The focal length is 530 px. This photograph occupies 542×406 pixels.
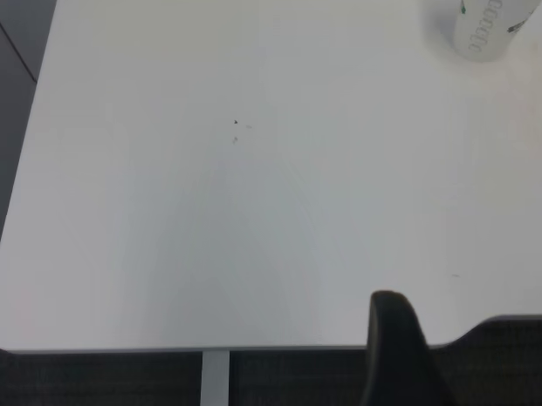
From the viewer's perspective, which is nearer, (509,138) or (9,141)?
(509,138)

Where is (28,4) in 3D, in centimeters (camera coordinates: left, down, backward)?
(52.2, -42.9, -117.4)

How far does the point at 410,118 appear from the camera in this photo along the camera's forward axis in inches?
22.02

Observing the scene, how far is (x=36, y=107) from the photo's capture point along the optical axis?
0.578 m

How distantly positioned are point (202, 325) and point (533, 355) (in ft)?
3.704

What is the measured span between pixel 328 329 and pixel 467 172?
211 millimetres

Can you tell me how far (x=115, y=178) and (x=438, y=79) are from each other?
35.6cm

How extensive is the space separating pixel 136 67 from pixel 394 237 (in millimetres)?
338

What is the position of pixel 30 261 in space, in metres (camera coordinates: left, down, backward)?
(0.222, 0.055, -0.500)

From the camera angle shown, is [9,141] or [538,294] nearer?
[538,294]

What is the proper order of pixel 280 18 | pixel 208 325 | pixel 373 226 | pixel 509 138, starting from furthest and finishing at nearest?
1. pixel 280 18
2. pixel 509 138
3. pixel 373 226
4. pixel 208 325

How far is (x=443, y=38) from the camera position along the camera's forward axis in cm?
60.7

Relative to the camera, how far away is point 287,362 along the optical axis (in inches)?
52.77

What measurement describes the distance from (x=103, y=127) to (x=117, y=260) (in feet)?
0.502

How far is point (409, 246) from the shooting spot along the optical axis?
49.4cm

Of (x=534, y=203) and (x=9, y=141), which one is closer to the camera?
(x=534, y=203)

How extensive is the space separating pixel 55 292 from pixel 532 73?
53.3 centimetres

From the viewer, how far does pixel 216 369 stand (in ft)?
4.392

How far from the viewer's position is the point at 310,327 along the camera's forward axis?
1.522 feet

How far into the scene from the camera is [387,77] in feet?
1.919

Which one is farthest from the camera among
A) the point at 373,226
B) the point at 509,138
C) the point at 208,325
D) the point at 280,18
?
the point at 280,18

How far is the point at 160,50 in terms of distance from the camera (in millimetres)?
612

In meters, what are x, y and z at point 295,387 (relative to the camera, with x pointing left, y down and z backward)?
(-0.060, 0.454, -1.313)
